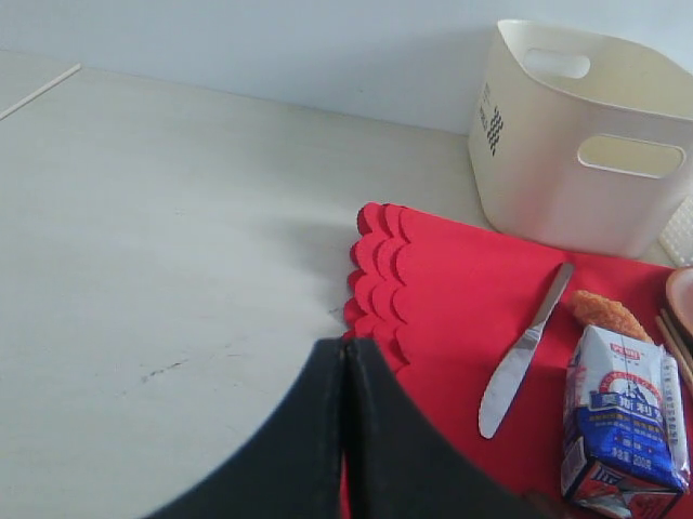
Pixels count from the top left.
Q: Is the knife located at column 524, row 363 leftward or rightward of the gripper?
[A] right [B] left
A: A
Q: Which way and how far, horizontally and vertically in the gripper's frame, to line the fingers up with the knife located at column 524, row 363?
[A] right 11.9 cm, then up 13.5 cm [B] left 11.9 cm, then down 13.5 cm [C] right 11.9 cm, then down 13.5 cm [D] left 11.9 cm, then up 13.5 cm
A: C
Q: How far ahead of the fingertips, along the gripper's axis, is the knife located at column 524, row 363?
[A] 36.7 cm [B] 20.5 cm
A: B
